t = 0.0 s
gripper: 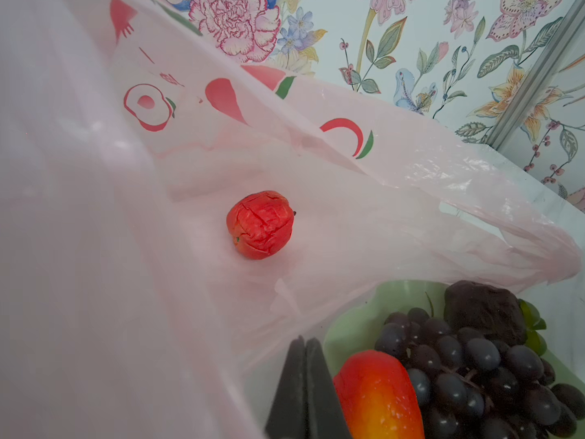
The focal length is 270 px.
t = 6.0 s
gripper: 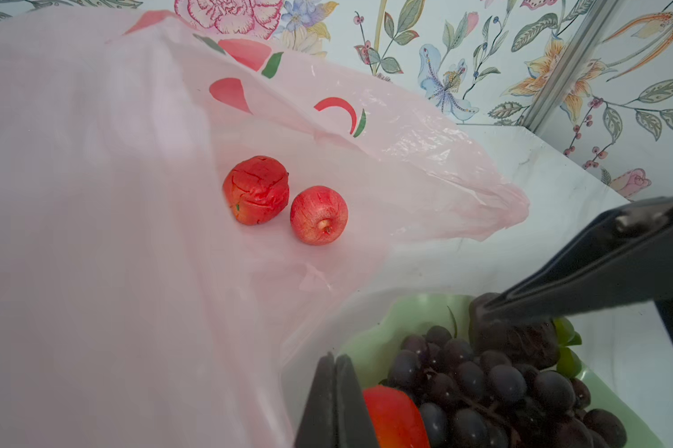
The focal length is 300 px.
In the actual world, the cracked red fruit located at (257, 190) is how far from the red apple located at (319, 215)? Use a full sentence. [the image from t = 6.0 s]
The distance from the cracked red fruit located at (257, 190) to the red apple located at (319, 215) is 6.9 cm.
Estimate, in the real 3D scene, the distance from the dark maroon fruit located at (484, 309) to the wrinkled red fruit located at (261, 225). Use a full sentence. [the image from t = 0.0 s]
The distance from the dark maroon fruit located at (484, 309) to the wrinkled red fruit located at (261, 225) is 19.8 cm.
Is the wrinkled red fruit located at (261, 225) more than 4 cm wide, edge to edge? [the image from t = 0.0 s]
yes
